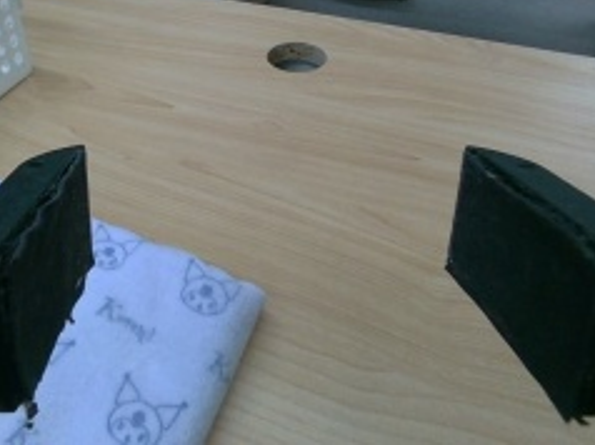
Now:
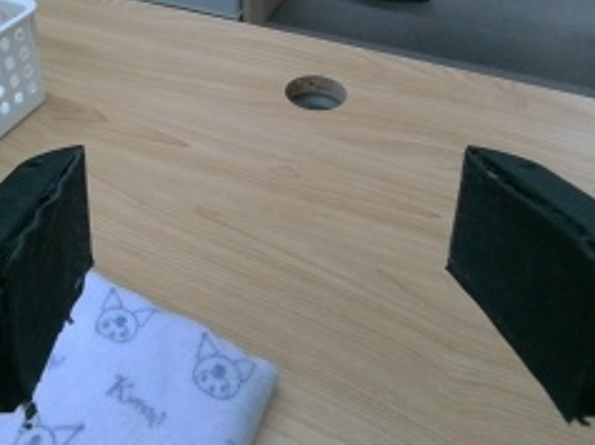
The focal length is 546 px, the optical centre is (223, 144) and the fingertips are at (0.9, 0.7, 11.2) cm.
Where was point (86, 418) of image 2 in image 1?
[77, 336]
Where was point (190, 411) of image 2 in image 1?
[178, 327]
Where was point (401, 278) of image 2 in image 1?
[383, 214]
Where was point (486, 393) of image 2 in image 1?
[466, 309]
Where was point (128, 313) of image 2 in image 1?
[116, 245]
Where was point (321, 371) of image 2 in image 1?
[307, 296]
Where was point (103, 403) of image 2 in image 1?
[93, 322]
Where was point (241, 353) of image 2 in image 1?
[227, 276]
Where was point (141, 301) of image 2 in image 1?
[128, 234]
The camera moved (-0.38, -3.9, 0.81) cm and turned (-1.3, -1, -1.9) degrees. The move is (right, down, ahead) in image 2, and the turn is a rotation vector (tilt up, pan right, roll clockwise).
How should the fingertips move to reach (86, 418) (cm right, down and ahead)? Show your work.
In image 1: (77, 336)
Lens distortion: small
Corrected for the turn = (77, 336) rotated by (1.3, 1, 1.9) degrees = (82, 317)
Shift in y = 317 − 418 = -101 px
Pixels from centre = 317 − 144 = 173 px
Depth = (focal length × move down − pixels from centre × move ahead) ÷ shift = (546 × (-3.9) − 173 × 0.81) ÷ (-101) = (-2129.4 − 140.13) ÷ (-101) = -2269.53 ÷ (-101) = 22.5 cm
Right of the camera = (x − centre x) × depth ÷ focal length = (86 − 223) × 22.5 ÷ 546 = -5.6 cm
Down from the camera = (y − centre y) × depth ÷ focal length = (418 − 144) × 22.5 ÷ 546 = 11.3 cm
Offset = (right, down, depth) − fingertips = (-5.6, 11.3, 22.5) − (0.9, 0.7, 11.2) = (-6.5, 10.6, 11.3) cm
If I closed now, would that point be between the fingertips? no
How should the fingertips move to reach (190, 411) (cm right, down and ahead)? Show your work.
In image 1: (178, 327)
Lens distortion: small
Corrected for the turn = (178, 327) rotated by (1.3, 1, 1.9) degrees = (182, 312)
Shift in y = 312 − 411 = -99 px
Pixels from centre = 312 − 144 = 168 px
Depth = (focal length × move down − pixels from centre × move ahead) ÷ shift = (546 × (-3.9) − 168 × 0.81) ÷ (-99) = (-2129.4 − 136.08) ÷ (-99) = -2265.48 ÷ (-99) = 22.9 cm
Right of the camera = (x − centre x) × depth ÷ focal length = (190 − 223) × 22.9 ÷ 546 = -1.4 cm
Down from the camera = (y − centre y) × depth ÷ focal length = (411 − 144) × 22.9 ÷ 546 = 11.2 cm
Offset = (right, down, depth) − fingertips = (-1.4, 11.2, 22.9) − (0.9, 0.7, 11.2) = (-2.3, 10.5, 11.7) cm
If I closed now, would that point be between the fingertips? no
